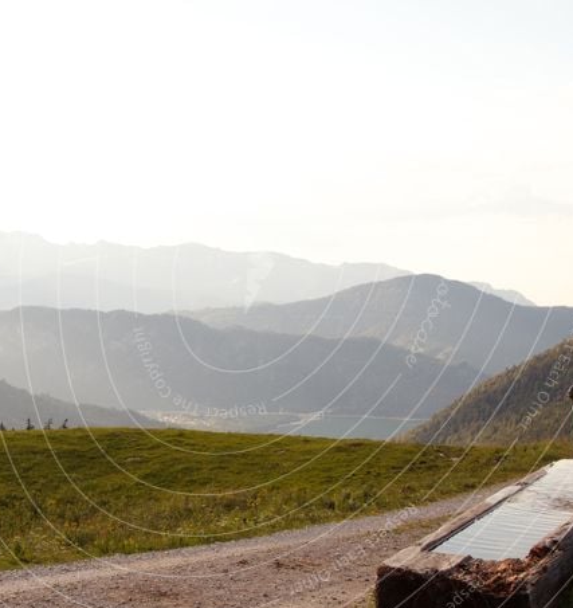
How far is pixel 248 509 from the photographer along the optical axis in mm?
29719

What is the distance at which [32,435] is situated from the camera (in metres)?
48.3

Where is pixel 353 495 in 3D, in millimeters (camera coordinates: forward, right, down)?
(31324, 2345, 6775)

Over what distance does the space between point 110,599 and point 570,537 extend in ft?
26.8

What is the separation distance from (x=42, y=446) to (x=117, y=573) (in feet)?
94.5

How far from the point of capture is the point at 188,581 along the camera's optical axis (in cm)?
1803

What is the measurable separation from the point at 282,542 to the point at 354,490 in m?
9.86

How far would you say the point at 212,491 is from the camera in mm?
36406

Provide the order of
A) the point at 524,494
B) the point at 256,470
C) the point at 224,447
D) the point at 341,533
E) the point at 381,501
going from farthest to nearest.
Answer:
1. the point at 224,447
2. the point at 256,470
3. the point at 381,501
4. the point at 341,533
5. the point at 524,494

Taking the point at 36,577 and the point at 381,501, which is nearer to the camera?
the point at 36,577

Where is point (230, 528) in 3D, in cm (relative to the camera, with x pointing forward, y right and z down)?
(2558, -163, 649)

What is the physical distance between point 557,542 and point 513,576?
4.99 feet

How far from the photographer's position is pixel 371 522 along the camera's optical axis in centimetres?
2595

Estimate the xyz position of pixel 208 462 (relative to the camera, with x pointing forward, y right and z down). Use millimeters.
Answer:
(43540, -3834, 7817)

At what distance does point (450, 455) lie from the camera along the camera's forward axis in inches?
1671

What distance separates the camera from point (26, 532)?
87.8ft

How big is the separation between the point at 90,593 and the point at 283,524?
34.6ft

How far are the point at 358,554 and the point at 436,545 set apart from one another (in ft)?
25.0

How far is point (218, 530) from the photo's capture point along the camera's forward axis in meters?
25.1

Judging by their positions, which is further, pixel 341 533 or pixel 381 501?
pixel 381 501

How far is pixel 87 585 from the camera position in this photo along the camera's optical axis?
56.6 ft

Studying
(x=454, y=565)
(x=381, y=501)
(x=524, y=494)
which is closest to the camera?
(x=454, y=565)

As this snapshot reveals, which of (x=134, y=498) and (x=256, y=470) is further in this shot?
(x=256, y=470)
